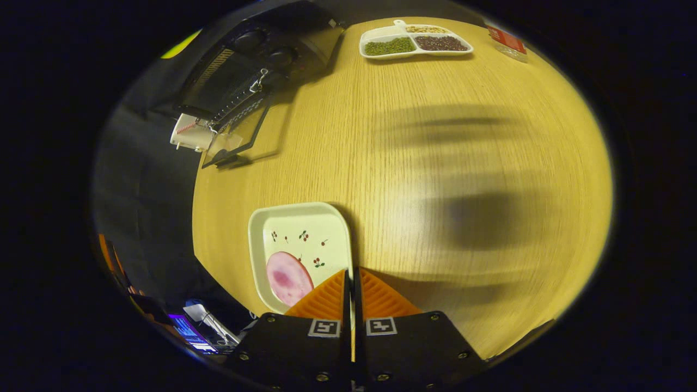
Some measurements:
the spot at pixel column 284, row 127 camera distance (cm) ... 22
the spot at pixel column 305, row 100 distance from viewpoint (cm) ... 21
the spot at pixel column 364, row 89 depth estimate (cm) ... 16
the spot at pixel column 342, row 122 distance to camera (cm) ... 17
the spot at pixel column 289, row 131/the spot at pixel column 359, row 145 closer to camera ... spot at pixel column 359, row 145
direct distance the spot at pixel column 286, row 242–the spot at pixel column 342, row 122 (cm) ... 16
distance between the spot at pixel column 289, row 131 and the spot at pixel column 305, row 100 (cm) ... 6
